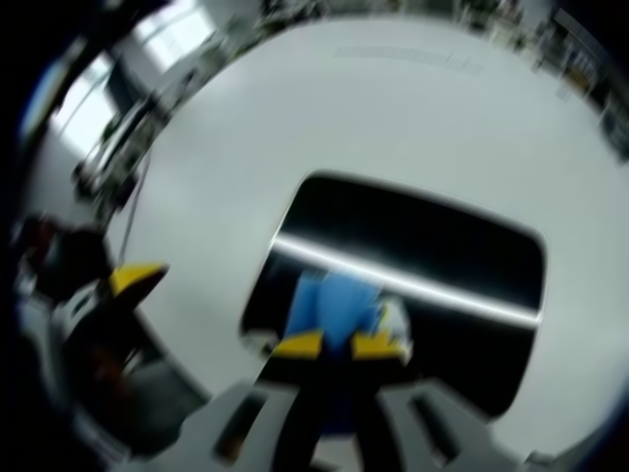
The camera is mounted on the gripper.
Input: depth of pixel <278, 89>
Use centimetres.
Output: Approx. 27.7 centimeters
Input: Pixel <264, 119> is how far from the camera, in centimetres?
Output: Approx. 24.6 centimeters
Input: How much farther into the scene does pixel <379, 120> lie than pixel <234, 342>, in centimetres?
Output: Approx. 4.6 centimeters
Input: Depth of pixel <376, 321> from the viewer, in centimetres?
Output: Approx. 11.1 centimeters
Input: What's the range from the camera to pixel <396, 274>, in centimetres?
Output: Approx. 13.5 centimeters
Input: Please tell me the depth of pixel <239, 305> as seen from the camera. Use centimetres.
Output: Approx. 16.0 centimeters
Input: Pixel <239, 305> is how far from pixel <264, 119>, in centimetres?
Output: Approx. 24.0 centimeters
